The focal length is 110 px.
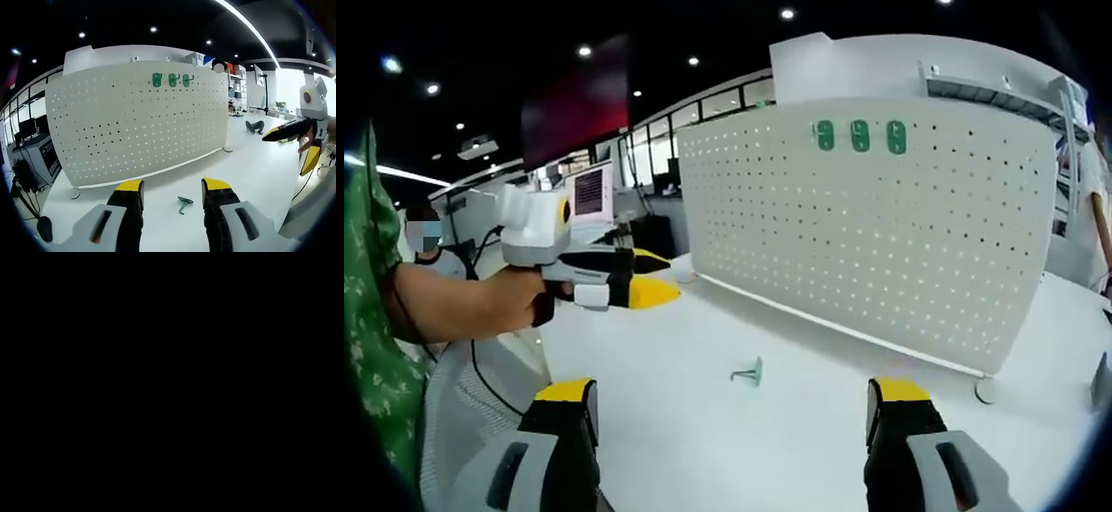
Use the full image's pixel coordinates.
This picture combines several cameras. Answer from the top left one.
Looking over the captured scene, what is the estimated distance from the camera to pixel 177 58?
108.71 inches

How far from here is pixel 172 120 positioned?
358 millimetres

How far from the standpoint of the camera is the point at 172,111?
353mm

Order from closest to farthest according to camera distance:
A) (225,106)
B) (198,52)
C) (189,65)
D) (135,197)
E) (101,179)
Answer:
(135,197) < (101,179) < (189,65) < (225,106) < (198,52)

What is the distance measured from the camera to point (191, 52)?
291.7 centimetres

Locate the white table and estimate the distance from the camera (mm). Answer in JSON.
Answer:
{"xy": [246, 157], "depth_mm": 403}

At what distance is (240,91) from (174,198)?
4442mm

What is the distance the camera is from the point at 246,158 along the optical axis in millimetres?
395

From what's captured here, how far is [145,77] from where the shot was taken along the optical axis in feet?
0.95

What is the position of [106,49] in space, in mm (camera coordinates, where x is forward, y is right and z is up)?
(1848, -1587, 1954)

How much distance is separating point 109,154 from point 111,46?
295.0 centimetres

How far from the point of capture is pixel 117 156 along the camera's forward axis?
0.30m

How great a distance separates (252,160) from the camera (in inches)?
14.69

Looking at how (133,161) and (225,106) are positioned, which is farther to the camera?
(225,106)

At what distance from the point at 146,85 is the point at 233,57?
15.668ft

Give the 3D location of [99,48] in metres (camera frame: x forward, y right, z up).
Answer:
(1.745, -1.767, 1.967)

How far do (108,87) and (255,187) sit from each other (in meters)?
0.53

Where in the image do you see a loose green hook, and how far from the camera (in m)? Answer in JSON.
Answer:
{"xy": [185, 203], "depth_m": 0.239}

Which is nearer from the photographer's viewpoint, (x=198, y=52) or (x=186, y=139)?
(x=186, y=139)

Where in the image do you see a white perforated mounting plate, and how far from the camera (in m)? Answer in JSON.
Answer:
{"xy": [137, 121], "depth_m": 0.309}
